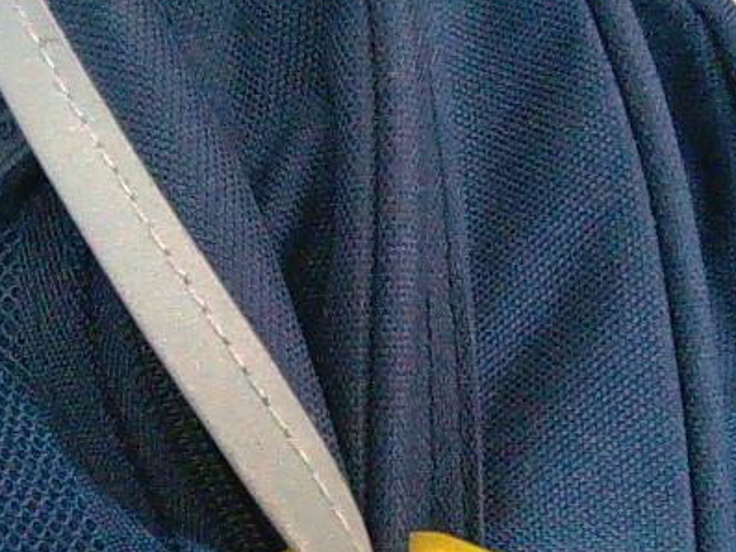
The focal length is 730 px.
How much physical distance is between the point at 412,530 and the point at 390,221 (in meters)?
0.04

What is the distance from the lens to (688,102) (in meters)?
0.13

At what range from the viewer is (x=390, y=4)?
0.10 m

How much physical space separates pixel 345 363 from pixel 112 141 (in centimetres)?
3.5

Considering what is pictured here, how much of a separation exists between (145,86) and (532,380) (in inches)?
2.53

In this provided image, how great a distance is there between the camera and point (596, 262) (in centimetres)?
10.6

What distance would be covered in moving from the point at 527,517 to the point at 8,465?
6.9cm

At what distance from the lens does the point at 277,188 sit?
96 mm

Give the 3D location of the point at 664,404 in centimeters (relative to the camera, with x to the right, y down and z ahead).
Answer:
(4.2, 1.8, 10.1)

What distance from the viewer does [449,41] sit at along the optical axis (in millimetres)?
117

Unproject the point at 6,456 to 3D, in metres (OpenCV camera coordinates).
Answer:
(-0.047, 0.024, 0.094)

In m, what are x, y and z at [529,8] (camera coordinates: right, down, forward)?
(0.026, -0.043, 0.118)

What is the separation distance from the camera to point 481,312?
0.11m

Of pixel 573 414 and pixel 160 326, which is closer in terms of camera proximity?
pixel 160 326

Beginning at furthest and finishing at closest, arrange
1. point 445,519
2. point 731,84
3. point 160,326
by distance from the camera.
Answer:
point 731,84 → point 445,519 → point 160,326

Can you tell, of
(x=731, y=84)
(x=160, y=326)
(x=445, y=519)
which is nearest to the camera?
(x=160, y=326)

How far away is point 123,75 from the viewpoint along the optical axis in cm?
8.7

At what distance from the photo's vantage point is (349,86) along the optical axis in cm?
9.6

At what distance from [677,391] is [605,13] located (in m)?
0.06

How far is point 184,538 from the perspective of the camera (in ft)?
0.29

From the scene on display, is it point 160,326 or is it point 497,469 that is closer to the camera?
point 160,326

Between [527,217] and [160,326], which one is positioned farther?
[527,217]
